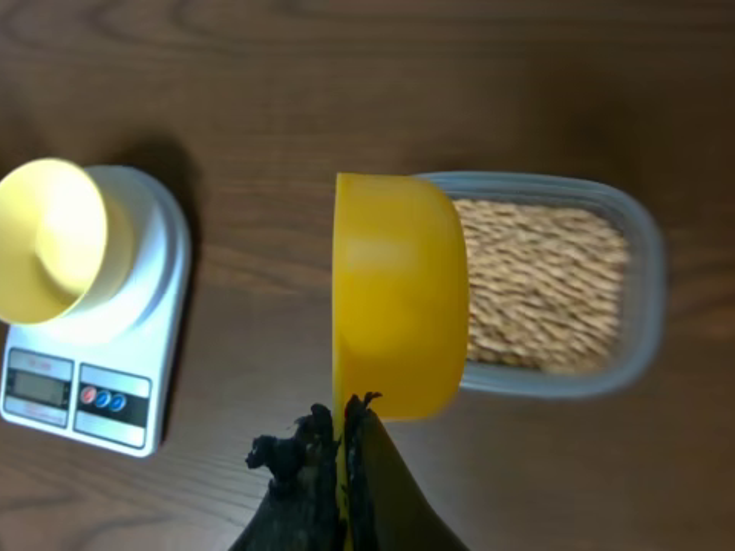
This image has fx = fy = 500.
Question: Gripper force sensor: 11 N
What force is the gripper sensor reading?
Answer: The gripper force sensor reads 11 N.

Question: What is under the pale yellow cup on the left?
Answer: A digital scale.

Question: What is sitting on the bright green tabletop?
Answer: The tabletop is dark brown, not bright green.

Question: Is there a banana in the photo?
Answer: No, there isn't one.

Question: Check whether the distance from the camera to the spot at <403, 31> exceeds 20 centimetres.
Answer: Yes

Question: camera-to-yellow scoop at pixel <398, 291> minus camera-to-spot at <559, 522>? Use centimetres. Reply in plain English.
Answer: Roughly -21.5 centimetres.

